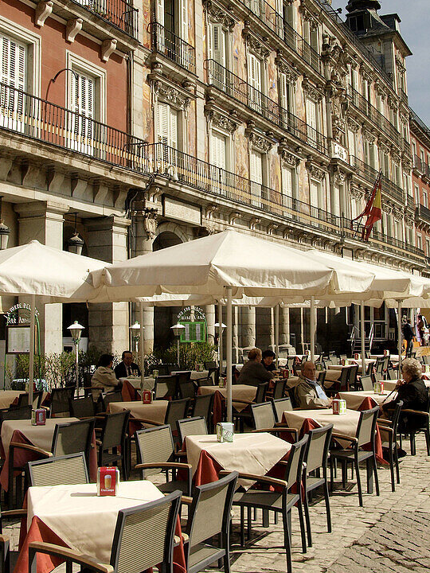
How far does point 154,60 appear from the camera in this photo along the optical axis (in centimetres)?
2041

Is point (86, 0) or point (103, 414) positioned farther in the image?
point (86, 0)

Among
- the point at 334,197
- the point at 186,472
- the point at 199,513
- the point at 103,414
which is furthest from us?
the point at 334,197

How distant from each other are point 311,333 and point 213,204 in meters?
11.9

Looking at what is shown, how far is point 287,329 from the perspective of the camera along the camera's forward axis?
2918cm

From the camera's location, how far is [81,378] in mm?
16518

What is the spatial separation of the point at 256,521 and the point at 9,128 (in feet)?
33.9

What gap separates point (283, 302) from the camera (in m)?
15.3

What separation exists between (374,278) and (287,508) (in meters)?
6.05

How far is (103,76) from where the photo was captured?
1847 cm

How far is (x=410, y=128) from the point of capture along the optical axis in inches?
2135

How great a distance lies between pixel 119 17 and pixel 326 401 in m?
13.8

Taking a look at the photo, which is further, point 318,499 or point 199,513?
point 318,499

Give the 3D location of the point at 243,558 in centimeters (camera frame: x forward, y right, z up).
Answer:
(571, 21, -207)

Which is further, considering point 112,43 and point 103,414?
point 112,43

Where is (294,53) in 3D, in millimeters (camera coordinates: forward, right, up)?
(31212, 3511, 10291)

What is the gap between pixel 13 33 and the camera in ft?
50.8

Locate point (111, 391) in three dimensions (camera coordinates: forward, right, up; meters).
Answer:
(10.89, -1.56, -1.56)

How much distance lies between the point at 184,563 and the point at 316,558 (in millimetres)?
1796

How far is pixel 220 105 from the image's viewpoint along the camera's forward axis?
80.2ft

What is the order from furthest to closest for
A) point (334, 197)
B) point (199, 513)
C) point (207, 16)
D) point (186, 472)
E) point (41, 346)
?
point (334, 197)
point (207, 16)
point (41, 346)
point (186, 472)
point (199, 513)

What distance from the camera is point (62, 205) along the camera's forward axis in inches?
635

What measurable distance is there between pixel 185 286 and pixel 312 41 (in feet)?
98.7
